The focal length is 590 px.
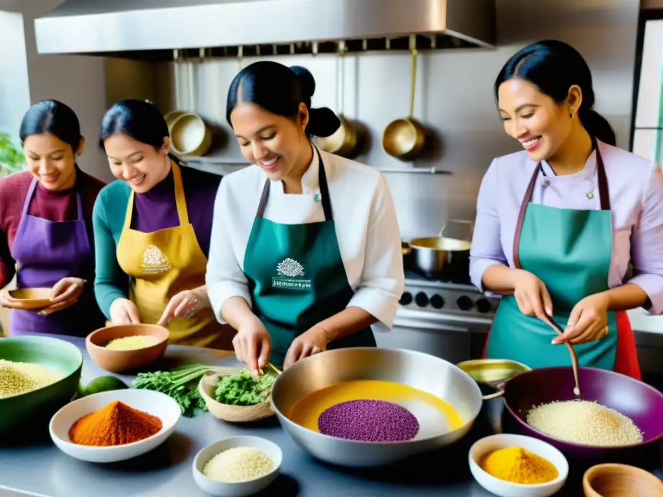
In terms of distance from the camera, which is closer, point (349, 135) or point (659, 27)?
point (659, 27)

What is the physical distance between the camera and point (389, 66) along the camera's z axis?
10.3 ft

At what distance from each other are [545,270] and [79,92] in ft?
8.70

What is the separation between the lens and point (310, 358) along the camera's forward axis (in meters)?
1.30

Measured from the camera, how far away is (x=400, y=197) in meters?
3.22

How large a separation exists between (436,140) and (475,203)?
0.39m

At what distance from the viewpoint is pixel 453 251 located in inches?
106

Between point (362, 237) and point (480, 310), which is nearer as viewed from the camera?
point (362, 237)

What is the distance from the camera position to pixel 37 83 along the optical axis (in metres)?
2.95

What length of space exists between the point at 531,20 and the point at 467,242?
3.64ft

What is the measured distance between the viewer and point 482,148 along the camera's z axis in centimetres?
302

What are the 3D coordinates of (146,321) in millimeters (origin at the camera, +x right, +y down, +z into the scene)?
(-615, 242, 1972)

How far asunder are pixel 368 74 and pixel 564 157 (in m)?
1.74

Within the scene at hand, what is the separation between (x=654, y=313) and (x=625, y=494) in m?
0.86

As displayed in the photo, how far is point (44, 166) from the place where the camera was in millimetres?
1953

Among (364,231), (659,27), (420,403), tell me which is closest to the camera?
(420,403)

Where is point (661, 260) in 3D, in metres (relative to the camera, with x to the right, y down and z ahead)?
(0.90, 0.03, 1.63)

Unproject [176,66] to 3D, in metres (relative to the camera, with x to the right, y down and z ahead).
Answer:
(-0.94, -1.10, 3.59)

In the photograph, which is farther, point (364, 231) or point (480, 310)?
point (480, 310)

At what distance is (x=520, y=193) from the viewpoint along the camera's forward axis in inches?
69.1

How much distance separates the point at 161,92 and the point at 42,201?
1774mm

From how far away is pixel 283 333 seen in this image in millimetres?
1670

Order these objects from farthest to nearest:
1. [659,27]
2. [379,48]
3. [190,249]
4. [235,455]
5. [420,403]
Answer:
[379,48] > [659,27] > [190,249] > [420,403] > [235,455]
